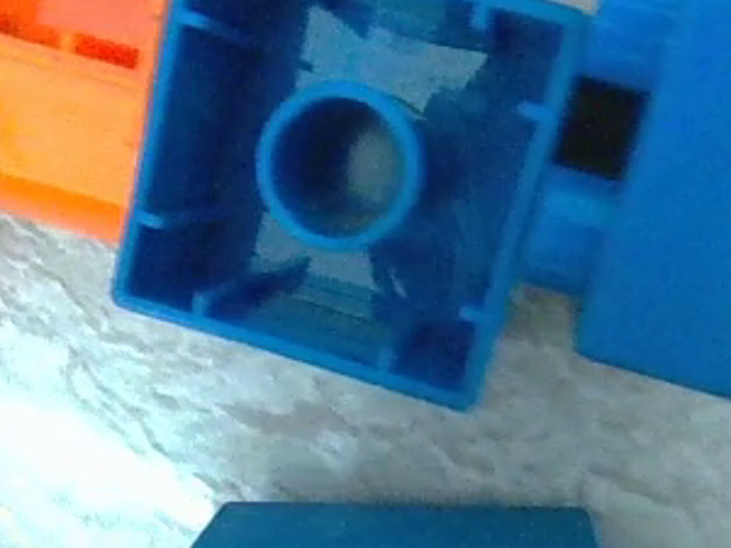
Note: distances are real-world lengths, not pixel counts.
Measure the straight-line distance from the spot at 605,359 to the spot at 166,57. roughly 4.1 centimetres
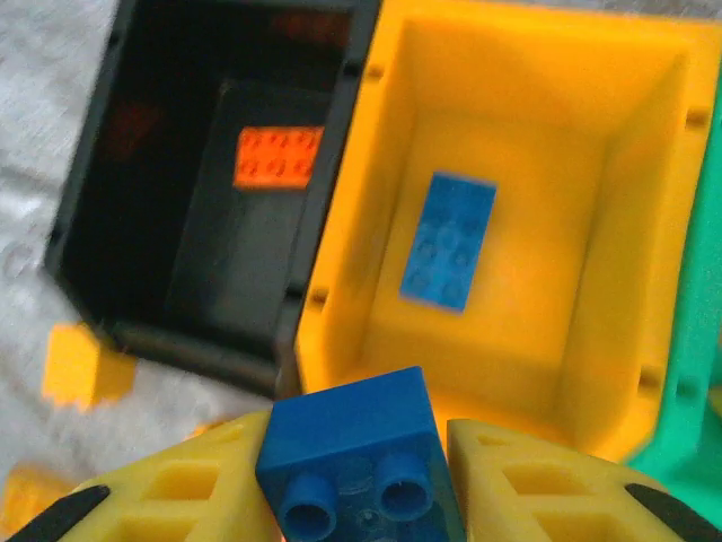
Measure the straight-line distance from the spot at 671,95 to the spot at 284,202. roughly 18.4 centimetres
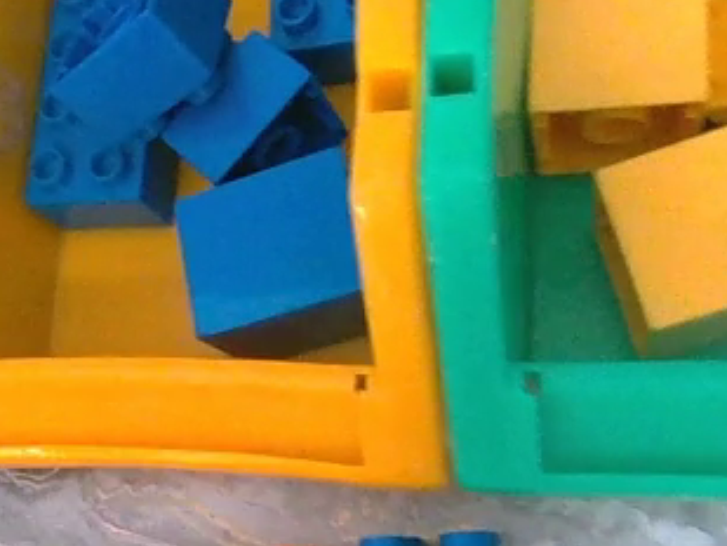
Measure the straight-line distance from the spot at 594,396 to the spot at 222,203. roughly 8.6 centimetres
